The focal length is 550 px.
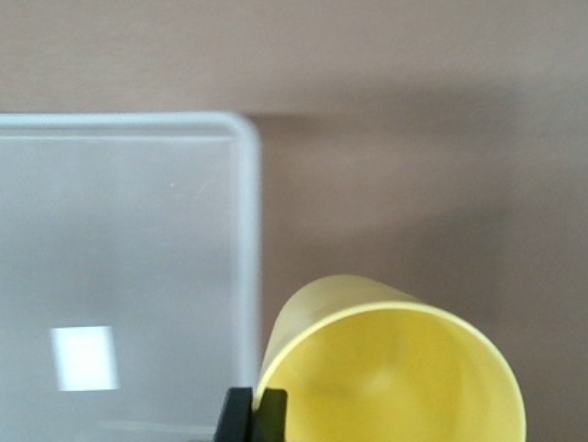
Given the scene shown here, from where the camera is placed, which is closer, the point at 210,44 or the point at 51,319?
the point at 210,44

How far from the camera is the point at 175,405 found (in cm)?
37.1

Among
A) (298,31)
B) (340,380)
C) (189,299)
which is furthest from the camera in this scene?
(189,299)

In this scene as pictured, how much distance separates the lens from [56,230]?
13.57 inches

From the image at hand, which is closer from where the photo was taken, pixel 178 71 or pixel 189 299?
pixel 178 71

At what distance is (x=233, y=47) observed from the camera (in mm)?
325

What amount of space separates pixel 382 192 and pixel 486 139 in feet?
0.23

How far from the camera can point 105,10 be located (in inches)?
12.57

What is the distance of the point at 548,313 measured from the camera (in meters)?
0.36

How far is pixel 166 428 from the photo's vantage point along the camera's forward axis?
37.4 cm

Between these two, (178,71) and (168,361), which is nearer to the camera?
(178,71)

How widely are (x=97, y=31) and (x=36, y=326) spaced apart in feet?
0.63

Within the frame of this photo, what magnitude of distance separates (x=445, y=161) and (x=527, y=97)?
0.202 feet

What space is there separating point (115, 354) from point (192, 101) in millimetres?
173

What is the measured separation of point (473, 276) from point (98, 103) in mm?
258

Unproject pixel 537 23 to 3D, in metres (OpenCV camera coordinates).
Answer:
(0.143, -0.116, 0.326)

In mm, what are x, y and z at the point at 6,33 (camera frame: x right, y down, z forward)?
(-168, -110, 320)

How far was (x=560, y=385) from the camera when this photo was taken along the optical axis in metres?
0.37

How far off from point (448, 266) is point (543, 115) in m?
0.11

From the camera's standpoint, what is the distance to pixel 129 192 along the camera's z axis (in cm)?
34.1

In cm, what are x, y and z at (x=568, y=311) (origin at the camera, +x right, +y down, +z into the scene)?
(18.2, 6.0, 36.2)

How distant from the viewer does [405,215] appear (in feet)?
1.14

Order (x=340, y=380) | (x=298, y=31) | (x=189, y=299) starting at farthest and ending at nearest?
(x=189, y=299) → (x=298, y=31) → (x=340, y=380)
